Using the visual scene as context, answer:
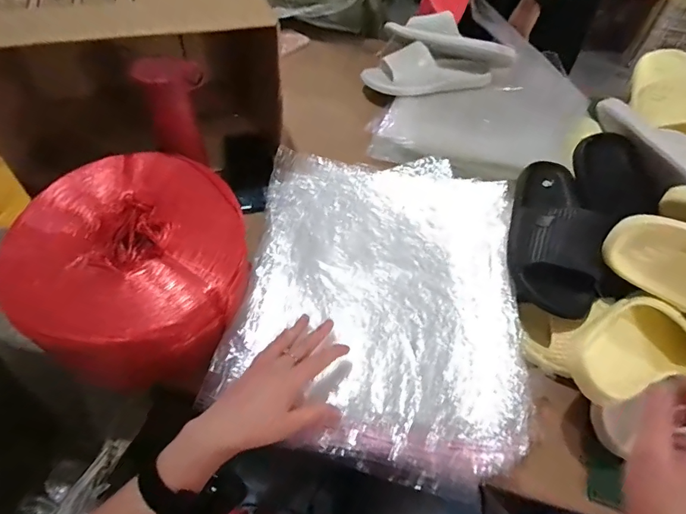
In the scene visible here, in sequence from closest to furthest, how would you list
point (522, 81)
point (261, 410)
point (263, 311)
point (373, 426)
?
1. point (261, 410)
2. point (373, 426)
3. point (263, 311)
4. point (522, 81)

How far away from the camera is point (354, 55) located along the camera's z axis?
1047 millimetres

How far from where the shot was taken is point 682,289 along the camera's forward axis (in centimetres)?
49.1

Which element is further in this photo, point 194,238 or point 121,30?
point 121,30

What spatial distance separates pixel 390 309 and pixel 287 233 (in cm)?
18.3

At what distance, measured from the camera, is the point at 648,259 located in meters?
0.508

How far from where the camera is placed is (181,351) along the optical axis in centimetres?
48.9

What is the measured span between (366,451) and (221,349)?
20.4 cm

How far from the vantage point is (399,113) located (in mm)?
848

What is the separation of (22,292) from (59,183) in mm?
160

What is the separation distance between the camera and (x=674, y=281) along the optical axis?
1.631ft

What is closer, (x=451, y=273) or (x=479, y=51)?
(x=451, y=273)

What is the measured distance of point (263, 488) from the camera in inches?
21.62

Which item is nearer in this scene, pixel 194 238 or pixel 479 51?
pixel 194 238

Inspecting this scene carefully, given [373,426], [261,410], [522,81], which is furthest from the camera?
[522,81]

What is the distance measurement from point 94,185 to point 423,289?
1.496 ft

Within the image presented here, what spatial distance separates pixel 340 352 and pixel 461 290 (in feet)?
0.651

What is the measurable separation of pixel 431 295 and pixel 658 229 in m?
0.280

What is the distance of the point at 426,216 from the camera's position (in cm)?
65.3

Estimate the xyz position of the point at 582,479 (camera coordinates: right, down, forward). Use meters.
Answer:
(0.287, 0.266, 0.493)

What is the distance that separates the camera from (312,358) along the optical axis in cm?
46.7

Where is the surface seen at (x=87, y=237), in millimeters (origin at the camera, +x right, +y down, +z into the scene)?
(-299, -23, 499)

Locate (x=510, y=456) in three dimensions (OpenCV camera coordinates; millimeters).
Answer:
(187, 222, 461)
